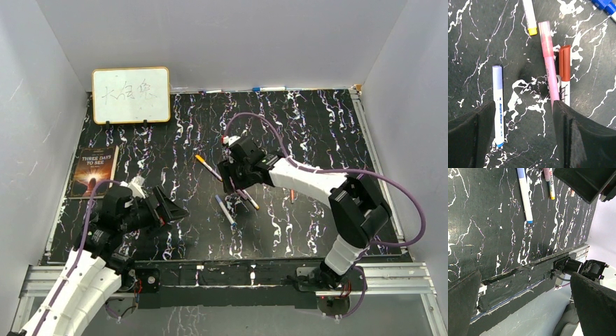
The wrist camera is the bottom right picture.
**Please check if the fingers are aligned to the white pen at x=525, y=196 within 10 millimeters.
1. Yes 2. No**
2

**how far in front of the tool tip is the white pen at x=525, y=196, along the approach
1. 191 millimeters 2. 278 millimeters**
1

